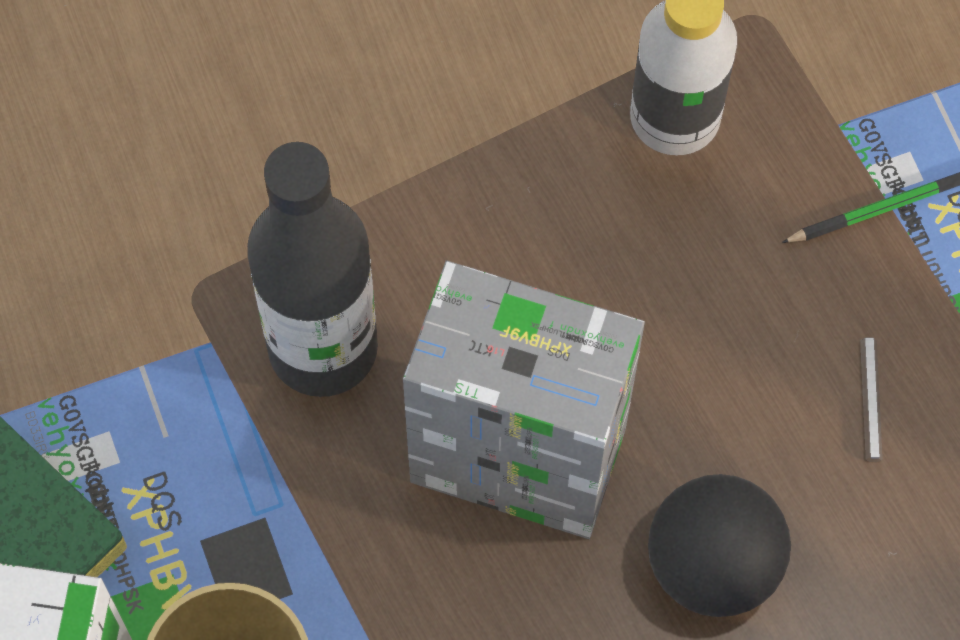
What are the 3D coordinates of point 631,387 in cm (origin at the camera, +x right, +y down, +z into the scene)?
(7.6, 3.4, 132.0)

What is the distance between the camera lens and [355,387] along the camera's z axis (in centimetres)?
141.2

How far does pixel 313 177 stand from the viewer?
3.948 feet

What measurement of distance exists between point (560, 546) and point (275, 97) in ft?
3.88

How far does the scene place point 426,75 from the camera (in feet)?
8.20

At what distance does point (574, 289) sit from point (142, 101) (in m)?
1.14

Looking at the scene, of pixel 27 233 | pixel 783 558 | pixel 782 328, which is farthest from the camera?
pixel 27 233

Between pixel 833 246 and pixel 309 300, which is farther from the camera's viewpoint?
pixel 833 246

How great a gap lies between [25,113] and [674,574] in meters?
1.32

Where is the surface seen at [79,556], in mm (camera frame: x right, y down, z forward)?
(-207, 122, 1352)

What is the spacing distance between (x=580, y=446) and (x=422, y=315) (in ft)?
0.68

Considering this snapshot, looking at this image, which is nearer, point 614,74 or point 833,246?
point 833,246

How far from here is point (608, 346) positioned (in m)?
1.24

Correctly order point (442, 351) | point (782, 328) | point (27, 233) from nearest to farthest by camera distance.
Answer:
point (442, 351) < point (782, 328) < point (27, 233)

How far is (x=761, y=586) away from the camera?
4.326ft

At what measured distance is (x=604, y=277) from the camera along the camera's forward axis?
1435 millimetres

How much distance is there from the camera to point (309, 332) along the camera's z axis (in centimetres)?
131.7

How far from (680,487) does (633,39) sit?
122.7 cm

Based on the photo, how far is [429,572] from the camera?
4.513ft

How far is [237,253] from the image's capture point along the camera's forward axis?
2433 millimetres

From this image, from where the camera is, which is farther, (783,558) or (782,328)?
(782,328)

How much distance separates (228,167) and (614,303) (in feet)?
3.57

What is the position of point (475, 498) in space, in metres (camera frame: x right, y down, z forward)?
(-0.002, 0.094, 1.380)
